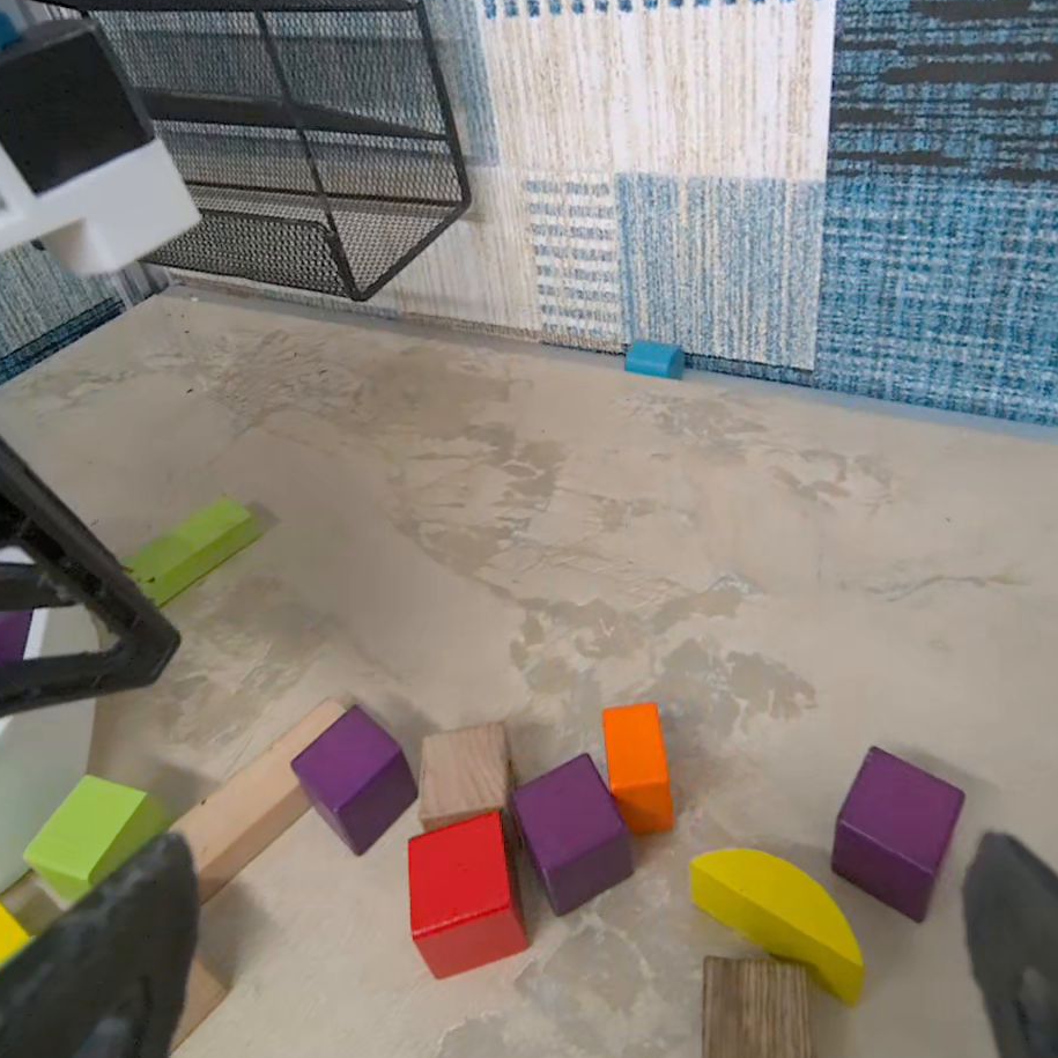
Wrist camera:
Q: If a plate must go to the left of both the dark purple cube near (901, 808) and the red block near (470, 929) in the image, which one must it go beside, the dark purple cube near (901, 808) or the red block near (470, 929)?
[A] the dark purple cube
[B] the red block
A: [B] the red block
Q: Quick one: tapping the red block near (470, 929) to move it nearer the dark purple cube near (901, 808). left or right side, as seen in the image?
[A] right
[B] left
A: [B] left
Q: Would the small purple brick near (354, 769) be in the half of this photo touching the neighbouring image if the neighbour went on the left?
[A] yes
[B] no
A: [A] yes
